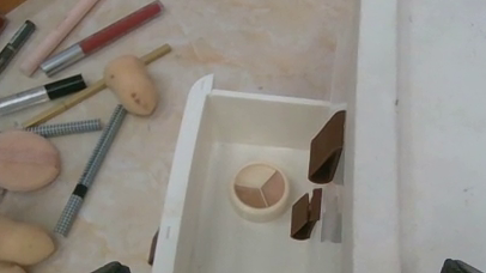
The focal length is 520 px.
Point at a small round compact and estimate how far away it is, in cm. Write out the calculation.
Position in the image: (259, 189)
Edge pixels: (230, 192), (289, 192)
Apparent span = 289 - 230 = 59 px
True span ≈ 4.8 cm
Depth = focal length * true span / apparent span = 520 * 4.8 / 59 = 42.3 cm
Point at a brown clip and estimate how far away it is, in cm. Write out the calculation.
Position in the image: (329, 141)
Edge pixels: (323, 184), (329, 118)
Apparent span = sqrt((329 - 323)^2 + (184 - 118)^2) = 66 px
True span ≈ 3.1 cm
Depth = focal length * true span / apparent span = 520 * 3.1 / 66 = 24.4 cm
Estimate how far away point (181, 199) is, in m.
0.357
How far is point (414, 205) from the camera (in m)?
0.186
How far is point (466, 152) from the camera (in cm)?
19.8
